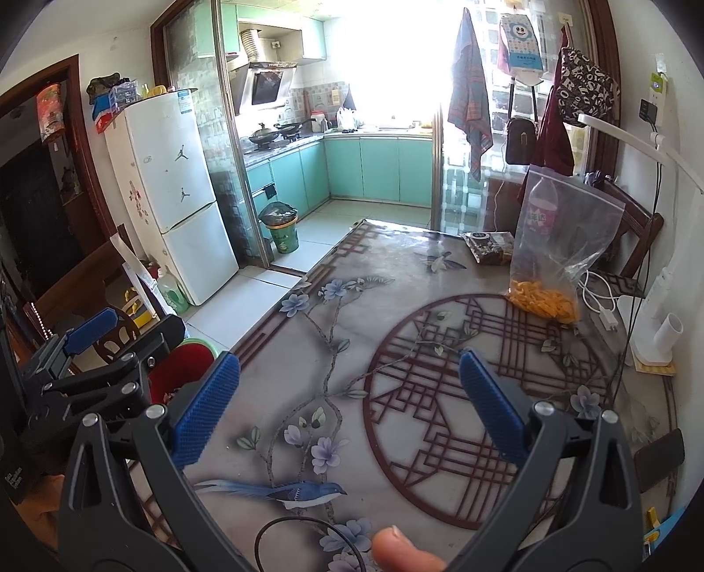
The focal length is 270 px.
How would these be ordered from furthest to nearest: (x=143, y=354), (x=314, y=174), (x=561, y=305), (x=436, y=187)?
(x=314, y=174) > (x=436, y=187) > (x=561, y=305) > (x=143, y=354)

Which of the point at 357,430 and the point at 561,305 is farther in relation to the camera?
the point at 561,305

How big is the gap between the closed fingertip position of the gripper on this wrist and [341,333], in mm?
339

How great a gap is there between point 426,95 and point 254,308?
2602mm

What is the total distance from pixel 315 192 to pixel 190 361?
2.474 meters

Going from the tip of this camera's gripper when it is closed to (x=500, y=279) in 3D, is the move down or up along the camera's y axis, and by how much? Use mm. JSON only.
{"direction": "up", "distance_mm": 29}

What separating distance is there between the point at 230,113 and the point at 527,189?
5.539 feet

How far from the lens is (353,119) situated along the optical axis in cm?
269.1

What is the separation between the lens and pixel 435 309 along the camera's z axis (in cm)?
48.3

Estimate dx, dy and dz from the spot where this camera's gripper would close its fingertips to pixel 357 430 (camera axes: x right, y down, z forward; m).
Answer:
(0.008, 0.167, 0.189)

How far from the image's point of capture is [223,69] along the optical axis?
1161 millimetres

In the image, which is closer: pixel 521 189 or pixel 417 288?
pixel 417 288

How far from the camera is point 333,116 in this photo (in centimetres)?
290.8

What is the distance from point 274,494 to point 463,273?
541 millimetres

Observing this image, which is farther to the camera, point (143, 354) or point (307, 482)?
point (307, 482)

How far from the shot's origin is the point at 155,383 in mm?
510

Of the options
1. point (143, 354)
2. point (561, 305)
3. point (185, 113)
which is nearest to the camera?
point (143, 354)

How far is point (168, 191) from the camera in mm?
1319

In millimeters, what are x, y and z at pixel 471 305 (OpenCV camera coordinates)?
(230, 56, 480)

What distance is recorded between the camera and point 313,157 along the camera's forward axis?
8.503 feet

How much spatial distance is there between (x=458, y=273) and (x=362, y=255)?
229 mm

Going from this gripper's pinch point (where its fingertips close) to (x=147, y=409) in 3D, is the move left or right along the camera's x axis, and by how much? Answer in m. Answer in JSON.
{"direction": "left", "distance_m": 0.068}

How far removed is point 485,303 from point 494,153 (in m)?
0.761

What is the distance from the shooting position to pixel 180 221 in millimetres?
1458

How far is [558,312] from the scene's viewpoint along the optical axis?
1.268 feet

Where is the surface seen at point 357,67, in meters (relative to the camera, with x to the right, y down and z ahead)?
(0.079, -2.400, 2.431)

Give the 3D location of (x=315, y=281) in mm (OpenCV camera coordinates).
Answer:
(-77, 12, 589)
